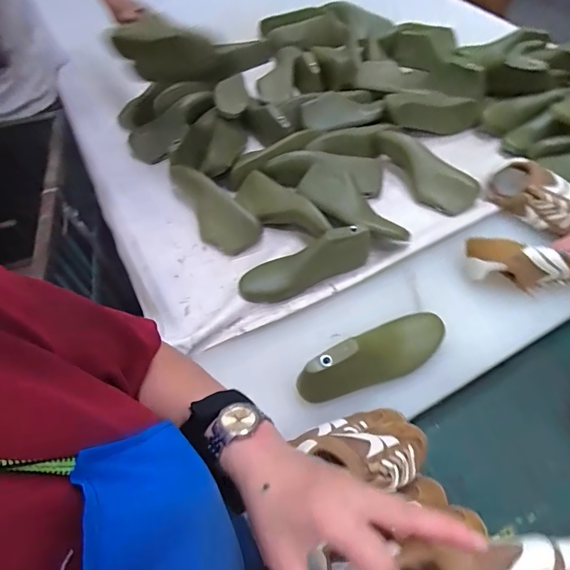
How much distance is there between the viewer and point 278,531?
9.96 inches

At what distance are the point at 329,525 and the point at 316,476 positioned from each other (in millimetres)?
32

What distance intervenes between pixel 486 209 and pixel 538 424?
399mm

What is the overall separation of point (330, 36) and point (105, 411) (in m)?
1.181

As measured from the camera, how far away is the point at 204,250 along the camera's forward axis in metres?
0.762

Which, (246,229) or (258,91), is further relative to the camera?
(258,91)

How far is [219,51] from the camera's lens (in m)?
0.750

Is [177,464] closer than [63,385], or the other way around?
[63,385]

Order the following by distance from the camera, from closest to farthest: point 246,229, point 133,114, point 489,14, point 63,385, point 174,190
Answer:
point 63,385 < point 246,229 < point 174,190 < point 133,114 < point 489,14

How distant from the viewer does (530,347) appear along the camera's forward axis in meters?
0.681

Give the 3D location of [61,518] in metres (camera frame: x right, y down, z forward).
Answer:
(-0.097, 0.102, 0.177)

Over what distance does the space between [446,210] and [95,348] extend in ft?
2.386

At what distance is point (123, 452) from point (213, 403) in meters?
0.113

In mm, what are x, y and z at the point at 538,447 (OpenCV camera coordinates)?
(372, 239, 597)

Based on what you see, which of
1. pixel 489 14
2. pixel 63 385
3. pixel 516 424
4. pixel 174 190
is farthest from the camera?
pixel 489 14

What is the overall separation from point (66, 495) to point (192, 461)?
8.9 cm

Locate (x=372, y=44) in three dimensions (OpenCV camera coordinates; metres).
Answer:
(0.243, -0.664, 1.125)

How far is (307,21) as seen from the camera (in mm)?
1073

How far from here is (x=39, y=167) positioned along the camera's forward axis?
107.9 centimetres

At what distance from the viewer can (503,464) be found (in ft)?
1.927

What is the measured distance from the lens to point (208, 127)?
898 millimetres

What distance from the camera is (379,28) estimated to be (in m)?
1.091

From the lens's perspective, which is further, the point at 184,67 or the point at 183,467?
the point at 184,67
